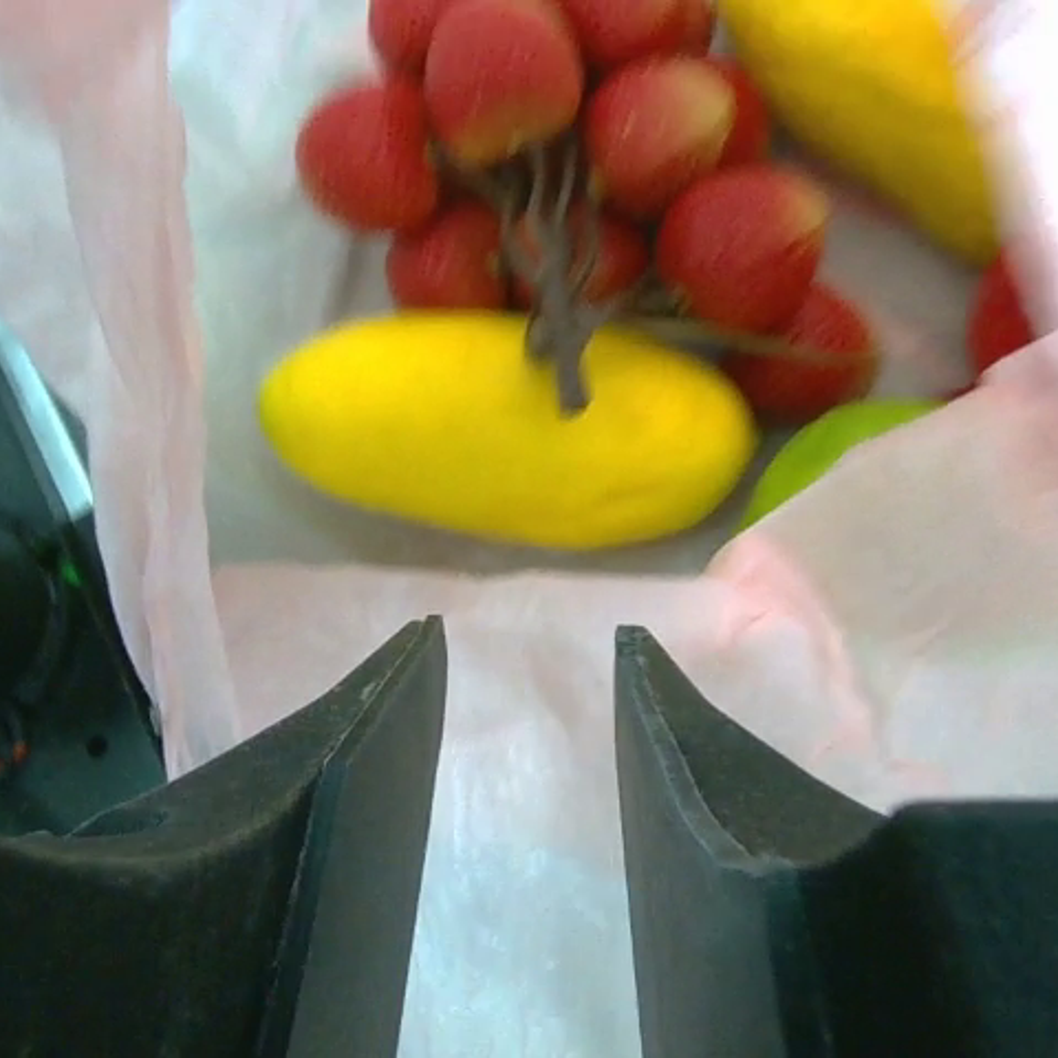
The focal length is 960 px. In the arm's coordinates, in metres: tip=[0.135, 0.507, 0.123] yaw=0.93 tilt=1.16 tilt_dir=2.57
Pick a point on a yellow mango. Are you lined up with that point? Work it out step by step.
Yellow mango: at (408, 417)
Where the gripper would land if lowered straight down: (590, 703)
Gap right in the image ≈ -0.037 m
Gap up in the image ≈ 0.062 m
Image right, in the arm's axes = (cos(yaw), sin(yaw)) = (cos(0.93), sin(0.93)) = (0.598, 0.802)
Image up, in the arm's axes = (-sin(yaw), cos(yaw)) = (-0.802, 0.598)
Move = gap right * image right + gap up * image up = -0.037 * (0.598, 0.802) + 0.062 * (-0.802, 0.598) = (-0.072, 0.007) m
Target = tip + move = (0.135, 0.507) + (-0.072, 0.007) = (0.063, 0.514) m
Length of the move = sqrt((-0.072)^2 + 0.007^2) = 0.072 m
Lined up (within 0.02 m)? 0.072 >= 0.02, so no
